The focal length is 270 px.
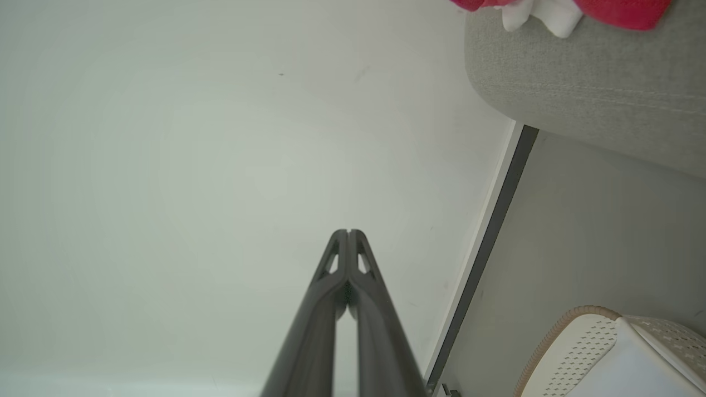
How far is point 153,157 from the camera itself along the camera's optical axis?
613 mm

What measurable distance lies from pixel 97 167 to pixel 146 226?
170 mm

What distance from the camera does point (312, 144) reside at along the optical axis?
62.3cm

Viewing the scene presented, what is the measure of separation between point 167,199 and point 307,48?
0.478 meters

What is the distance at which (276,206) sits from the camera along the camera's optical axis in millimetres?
675

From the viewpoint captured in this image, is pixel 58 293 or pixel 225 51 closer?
pixel 225 51

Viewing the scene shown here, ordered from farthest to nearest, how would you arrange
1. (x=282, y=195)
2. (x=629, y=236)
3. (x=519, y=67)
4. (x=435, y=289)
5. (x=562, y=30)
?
(x=435, y=289)
(x=282, y=195)
(x=629, y=236)
(x=519, y=67)
(x=562, y=30)

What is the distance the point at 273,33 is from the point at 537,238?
72.1 cm

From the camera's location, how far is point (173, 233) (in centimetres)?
68.6

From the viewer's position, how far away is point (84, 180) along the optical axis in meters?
0.618

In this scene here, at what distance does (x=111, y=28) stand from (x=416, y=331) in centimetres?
107.9

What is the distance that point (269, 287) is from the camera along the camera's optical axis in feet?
2.520

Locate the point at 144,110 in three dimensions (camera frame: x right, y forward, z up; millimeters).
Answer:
(-443, 575, 187)

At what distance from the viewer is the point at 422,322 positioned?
33.52 inches

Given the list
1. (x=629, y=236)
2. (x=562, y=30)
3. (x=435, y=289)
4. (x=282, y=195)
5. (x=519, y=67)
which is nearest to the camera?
(x=562, y=30)

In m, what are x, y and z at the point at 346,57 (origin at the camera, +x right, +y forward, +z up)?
(-0.015, 0.563, 0.281)

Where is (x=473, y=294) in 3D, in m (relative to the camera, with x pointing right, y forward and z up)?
(0.373, 0.819, -0.299)

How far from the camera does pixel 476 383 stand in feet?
2.526

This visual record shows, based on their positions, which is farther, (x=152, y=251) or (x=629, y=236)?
(x=152, y=251)

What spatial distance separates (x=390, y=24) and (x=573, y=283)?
62.5 cm

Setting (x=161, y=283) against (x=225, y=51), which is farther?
(x=161, y=283)

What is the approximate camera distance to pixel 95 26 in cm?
51.0

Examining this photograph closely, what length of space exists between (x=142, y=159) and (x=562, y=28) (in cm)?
75.4
